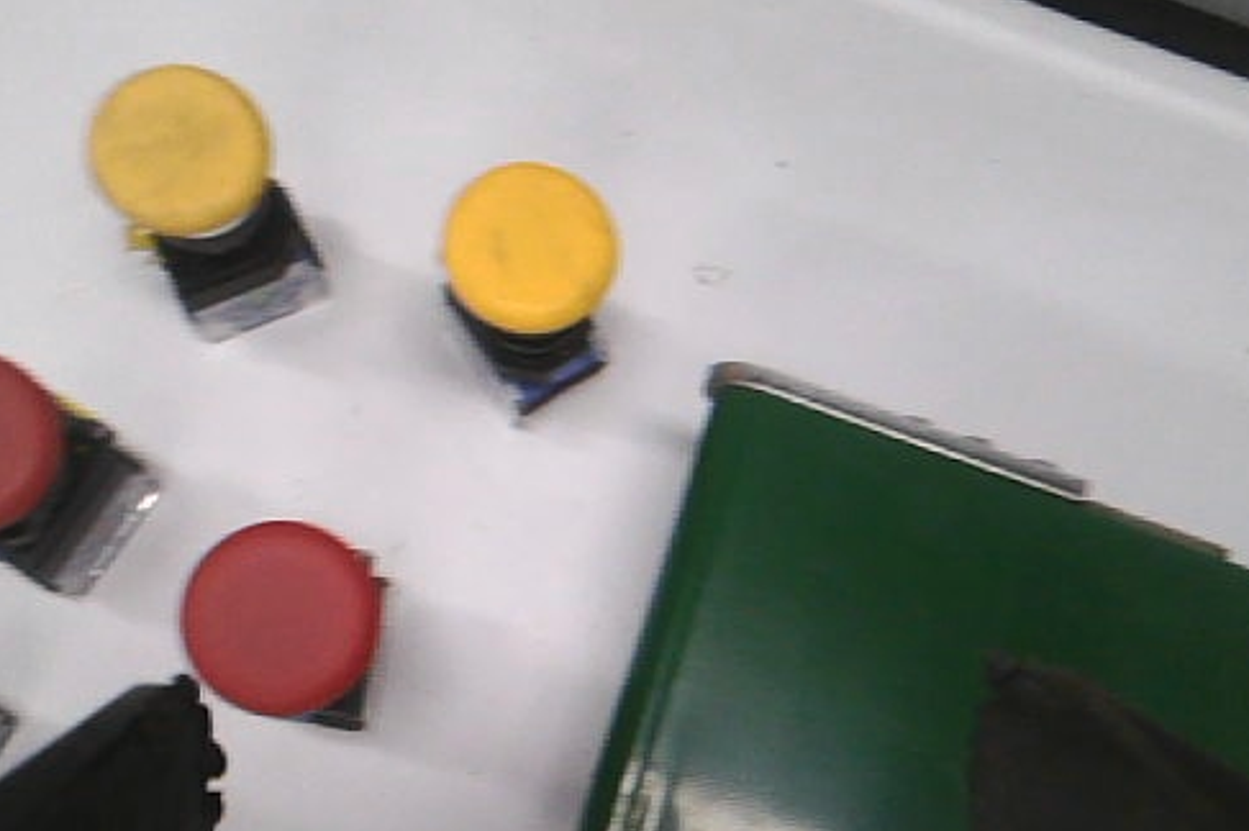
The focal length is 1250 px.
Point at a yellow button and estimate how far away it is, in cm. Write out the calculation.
Location: (529, 242)
Endpoints: (444, 248), (616, 248)
Span in the image = 616 - 444 = 172 px
Actual span ≈ 3.6 cm
Distance from the camera = focal length × actual span / span in the image = 1250 × 3.6 / 172 = 26.2 cm
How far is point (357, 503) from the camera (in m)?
0.324
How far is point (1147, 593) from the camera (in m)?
0.263
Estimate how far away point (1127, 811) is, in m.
0.090
